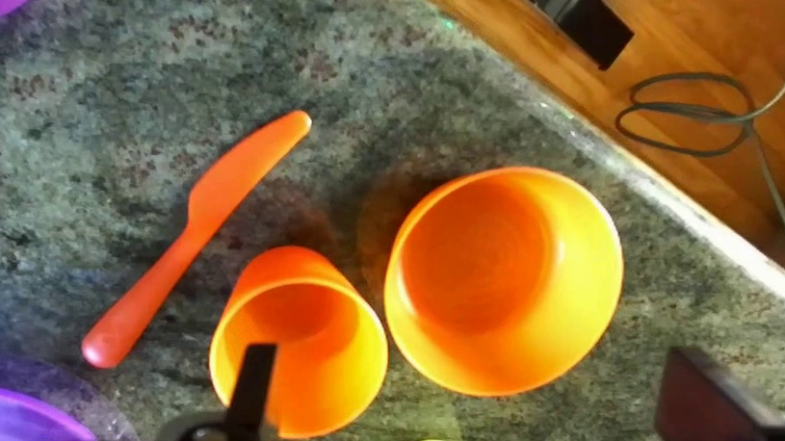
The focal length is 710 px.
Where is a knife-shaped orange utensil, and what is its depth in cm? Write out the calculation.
Pixel: (233, 175)
Edges: (86, 360), (287, 115)
Apparent size = √((287 - 86)² + (360 - 115)²) = 317 px
Actual size ≈ 16.6 cm
Distance = focal length × actual size / apparent size = 710 × 16.6 / 317 = 37.2 cm
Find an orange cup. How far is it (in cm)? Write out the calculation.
Pixel: (503, 274)
Edges: (476, 175), (530, 388)
Apparent size = √((530 - 476)² + (388 - 175)²) = 220 px
Actual size ≈ 11.5 cm
Distance = focal length × actual size / apparent size = 710 × 11.5 / 220 = 37.1 cm
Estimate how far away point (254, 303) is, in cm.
38.2
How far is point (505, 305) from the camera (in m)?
0.399
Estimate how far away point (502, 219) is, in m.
0.381
